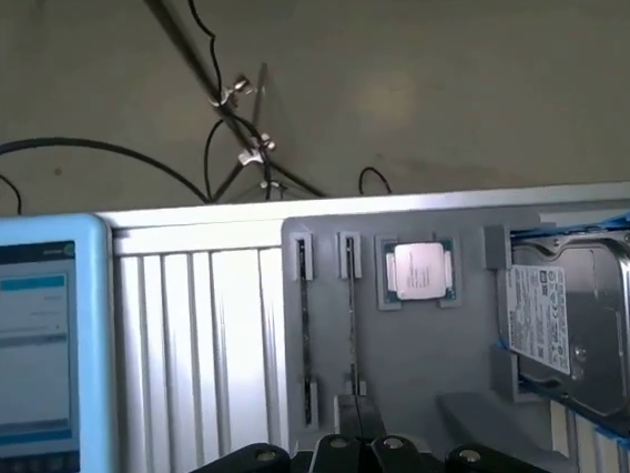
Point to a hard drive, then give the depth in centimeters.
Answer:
(570,324), 24.1 centimeters

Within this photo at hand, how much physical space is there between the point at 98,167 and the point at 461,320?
1147mm

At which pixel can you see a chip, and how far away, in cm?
(419, 270), 33.0 cm

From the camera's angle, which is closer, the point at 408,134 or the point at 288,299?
the point at 288,299

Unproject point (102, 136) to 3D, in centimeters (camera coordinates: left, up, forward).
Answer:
(58.8, 27.8, 120.9)

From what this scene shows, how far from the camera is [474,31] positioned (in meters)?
1.251

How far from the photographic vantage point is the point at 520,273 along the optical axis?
0.297 meters

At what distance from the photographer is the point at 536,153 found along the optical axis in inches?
47.93

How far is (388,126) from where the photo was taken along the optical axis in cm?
122.2

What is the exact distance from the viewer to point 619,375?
20.4 centimetres

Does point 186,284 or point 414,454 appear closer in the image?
point 414,454

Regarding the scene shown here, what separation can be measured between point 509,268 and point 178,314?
25.5 centimetres

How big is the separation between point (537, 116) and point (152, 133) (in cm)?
108.4

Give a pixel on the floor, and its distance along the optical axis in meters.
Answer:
[465,69], 1.240 meters

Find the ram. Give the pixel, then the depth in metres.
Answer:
[352,324], 0.336 metres

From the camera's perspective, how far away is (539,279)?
10.72 inches

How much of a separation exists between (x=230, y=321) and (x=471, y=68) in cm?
116.6

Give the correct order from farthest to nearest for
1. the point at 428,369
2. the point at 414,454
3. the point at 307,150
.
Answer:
the point at 307,150, the point at 428,369, the point at 414,454

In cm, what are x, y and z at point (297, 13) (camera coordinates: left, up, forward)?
(4.9, 63.7, 124.8)

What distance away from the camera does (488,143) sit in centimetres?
122.0

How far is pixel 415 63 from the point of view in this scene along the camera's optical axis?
1240 mm
